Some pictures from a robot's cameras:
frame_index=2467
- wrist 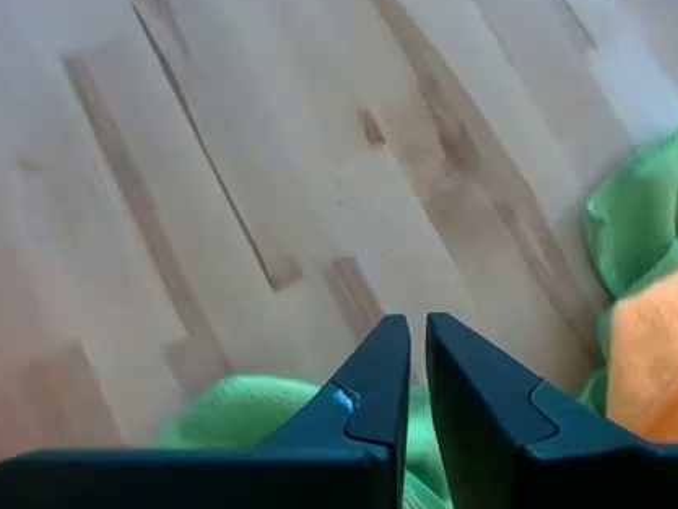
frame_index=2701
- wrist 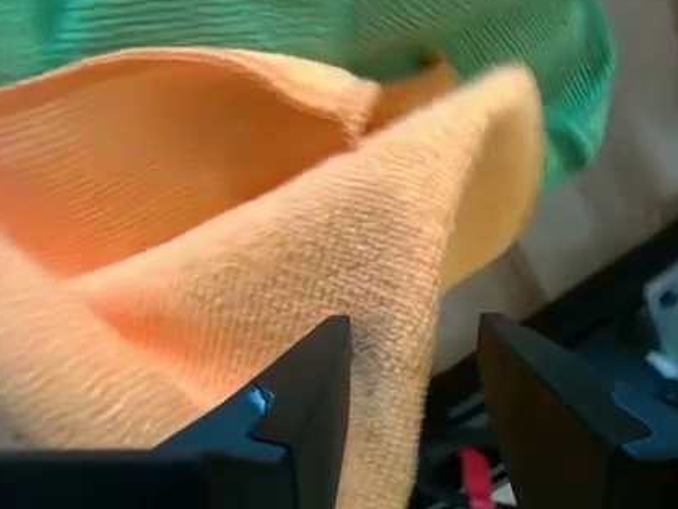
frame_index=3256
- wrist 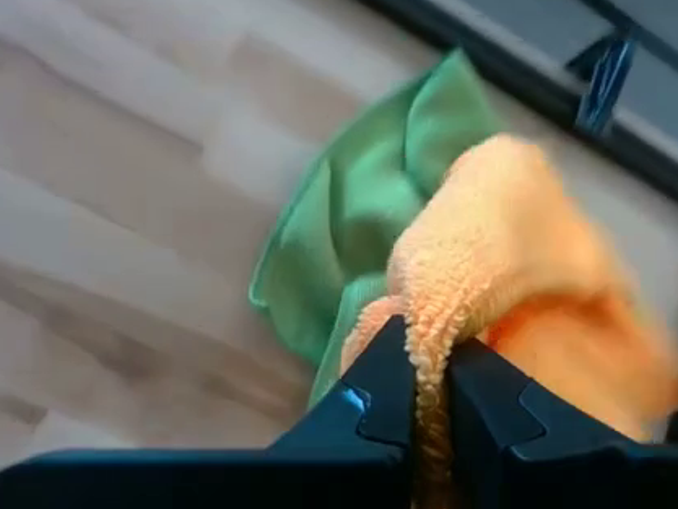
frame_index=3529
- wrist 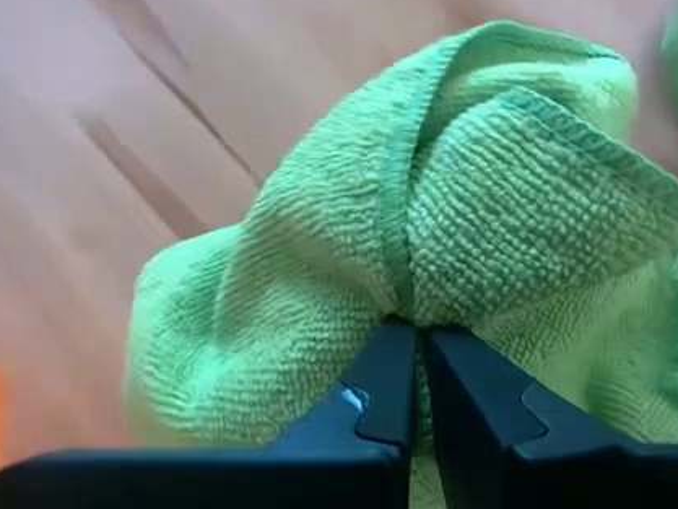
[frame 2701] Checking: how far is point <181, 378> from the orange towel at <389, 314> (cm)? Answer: Around 4.5 cm
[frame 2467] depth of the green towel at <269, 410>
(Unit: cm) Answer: Around 23.6 cm
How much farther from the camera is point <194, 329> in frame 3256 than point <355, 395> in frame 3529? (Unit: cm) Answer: 20.0 cm
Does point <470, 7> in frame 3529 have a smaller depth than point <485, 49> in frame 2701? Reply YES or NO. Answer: NO
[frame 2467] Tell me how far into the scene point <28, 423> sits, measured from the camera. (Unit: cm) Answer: Around 24.1 cm
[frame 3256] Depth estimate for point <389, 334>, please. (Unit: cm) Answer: Around 9.3 cm
